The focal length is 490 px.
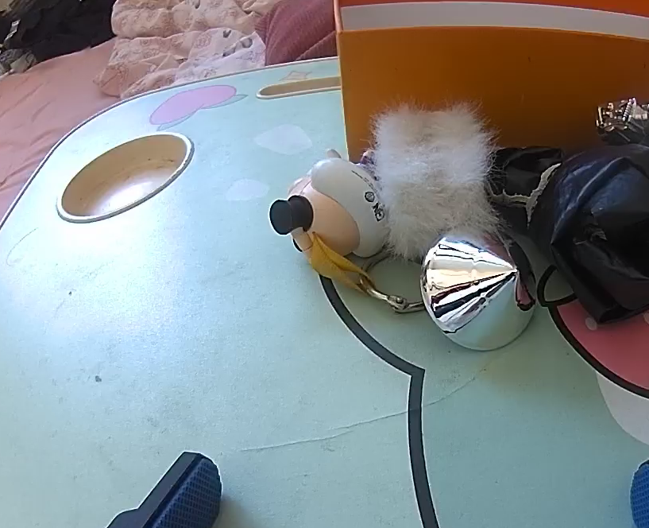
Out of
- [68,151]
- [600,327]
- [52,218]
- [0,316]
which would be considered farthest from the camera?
[68,151]

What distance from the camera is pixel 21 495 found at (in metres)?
0.123

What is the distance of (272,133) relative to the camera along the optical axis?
0.820 ft

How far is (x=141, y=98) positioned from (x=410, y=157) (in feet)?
0.872

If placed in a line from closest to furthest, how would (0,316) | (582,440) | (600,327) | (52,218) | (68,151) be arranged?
(582,440)
(600,327)
(0,316)
(52,218)
(68,151)

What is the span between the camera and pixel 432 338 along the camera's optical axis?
0.464ft

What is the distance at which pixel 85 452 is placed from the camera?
13.1 cm

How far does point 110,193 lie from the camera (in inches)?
9.76

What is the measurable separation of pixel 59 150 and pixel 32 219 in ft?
0.273

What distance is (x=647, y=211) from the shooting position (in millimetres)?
108

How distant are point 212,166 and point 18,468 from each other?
16.0 cm

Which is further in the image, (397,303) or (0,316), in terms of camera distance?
(0,316)

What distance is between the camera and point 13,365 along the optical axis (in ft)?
0.537

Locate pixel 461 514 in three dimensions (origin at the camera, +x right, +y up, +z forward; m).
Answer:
(0.031, -0.059, 0.102)

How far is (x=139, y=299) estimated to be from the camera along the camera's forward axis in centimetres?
17.5

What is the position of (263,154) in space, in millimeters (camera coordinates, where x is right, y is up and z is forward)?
(-31, 53, 234)

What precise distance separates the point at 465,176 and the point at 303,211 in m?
0.050

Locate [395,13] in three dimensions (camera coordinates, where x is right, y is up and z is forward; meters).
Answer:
(0.035, 0.146, 0.257)

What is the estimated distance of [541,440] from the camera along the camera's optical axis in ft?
0.367

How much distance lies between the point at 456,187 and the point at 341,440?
0.079m

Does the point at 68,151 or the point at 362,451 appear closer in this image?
the point at 362,451

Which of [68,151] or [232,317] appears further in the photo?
[68,151]

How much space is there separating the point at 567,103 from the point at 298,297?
0.124 meters
